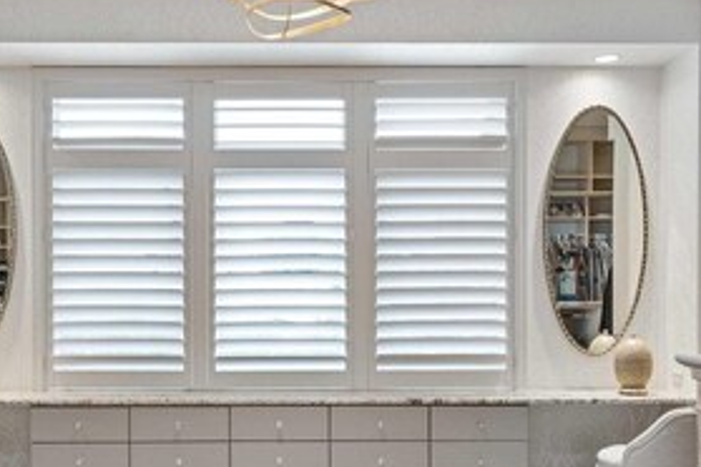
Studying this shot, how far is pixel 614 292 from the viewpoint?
515cm

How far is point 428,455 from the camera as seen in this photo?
4478 mm

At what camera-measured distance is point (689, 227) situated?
4803 millimetres

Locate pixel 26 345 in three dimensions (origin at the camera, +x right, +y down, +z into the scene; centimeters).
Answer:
(-186, 64, 480)

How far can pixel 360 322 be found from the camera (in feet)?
16.2

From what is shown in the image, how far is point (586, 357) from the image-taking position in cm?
508

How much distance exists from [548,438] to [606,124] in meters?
1.82

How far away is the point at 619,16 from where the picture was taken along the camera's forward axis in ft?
15.5

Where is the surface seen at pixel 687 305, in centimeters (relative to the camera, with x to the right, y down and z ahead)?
(178, 40, 481)

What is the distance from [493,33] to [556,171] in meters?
0.95

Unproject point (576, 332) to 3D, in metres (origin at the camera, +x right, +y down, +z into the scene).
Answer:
(1.29, 0.58, 5.10)

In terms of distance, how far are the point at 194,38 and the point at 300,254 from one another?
1286 millimetres

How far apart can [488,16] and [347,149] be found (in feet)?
3.32

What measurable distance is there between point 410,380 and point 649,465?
4.37ft

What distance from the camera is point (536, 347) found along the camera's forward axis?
5068 mm

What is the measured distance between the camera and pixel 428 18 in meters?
4.62

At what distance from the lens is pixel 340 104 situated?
499 cm

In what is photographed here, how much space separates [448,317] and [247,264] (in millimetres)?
1168
